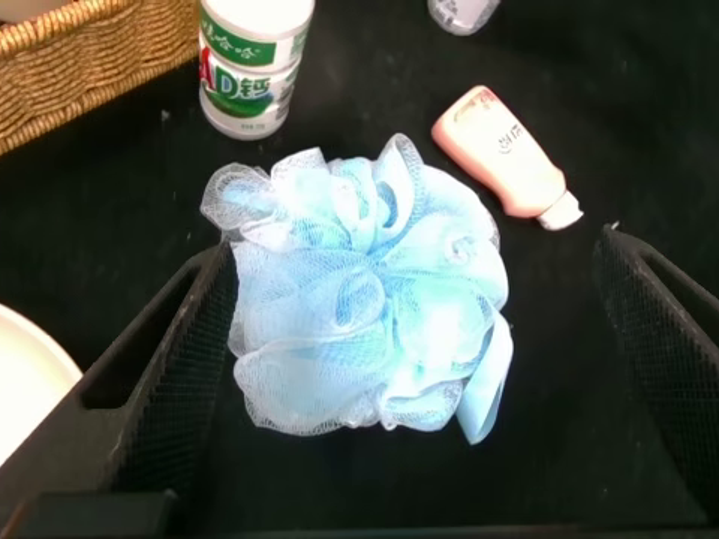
In terms of depth, which comes first from the camera: the spot at pixel <376, 473> or the light-blue pouf at <370, 300>?
the light-blue pouf at <370, 300>
Looking at this photo, what's the depth of the spot at pixel <152, 357>? In centimetres, please.
8.3 centimeters
Report the point-to-point distance between the spot at pixel <709, 187> and the light-blue pouf at <370, 300>. In centimetres, please.
38.4 centimeters
Find the depth of the spot at pixel <557, 119>. In centimetres, please.
37.9 centimeters
Please determine how far apart the spot at pixel <152, 357> and the spot at pixel <376, 473> are. In centimetres, please.
20.1 centimeters
Is the spot at pixel <712, 461> at a shallower depth than the spot at pixel <628, 282>? Reply YES or NO.
YES
